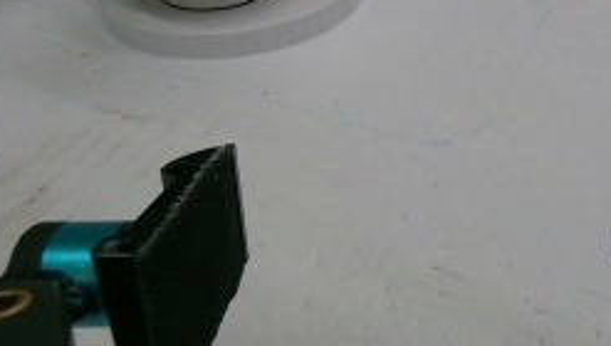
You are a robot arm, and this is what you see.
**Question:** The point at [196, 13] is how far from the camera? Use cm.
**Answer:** Approximately 32.7 cm.

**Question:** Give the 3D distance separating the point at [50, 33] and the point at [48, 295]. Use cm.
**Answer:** Somewhere around 31.8 cm.

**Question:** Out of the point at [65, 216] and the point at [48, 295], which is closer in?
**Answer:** Closer: the point at [48, 295]

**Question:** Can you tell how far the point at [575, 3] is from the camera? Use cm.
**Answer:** Depth: 32.1 cm.

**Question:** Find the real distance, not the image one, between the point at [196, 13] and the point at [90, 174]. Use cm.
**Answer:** Somewhere around 12.4 cm.

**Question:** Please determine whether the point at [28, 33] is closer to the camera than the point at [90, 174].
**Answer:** No

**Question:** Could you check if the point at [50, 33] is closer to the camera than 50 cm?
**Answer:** Yes

